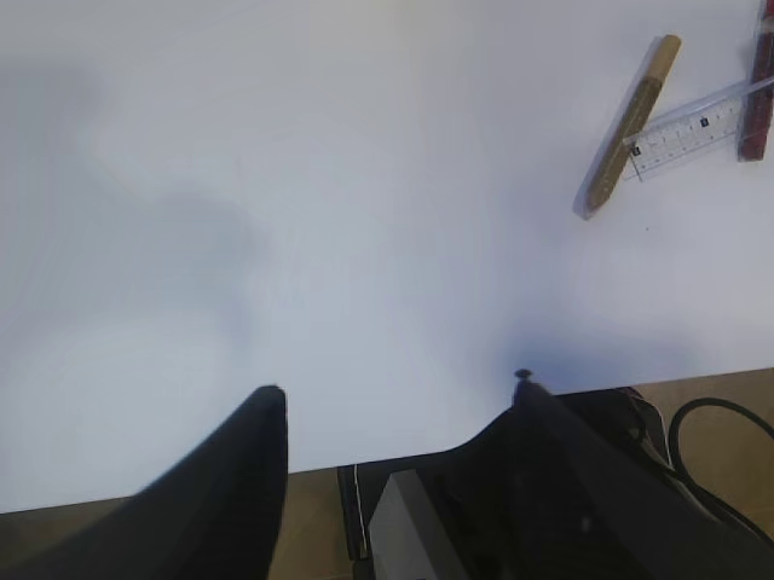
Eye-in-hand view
The gripper is lined up with the ruler once it moves 20.5 cm to the right and 2.2 cm up.
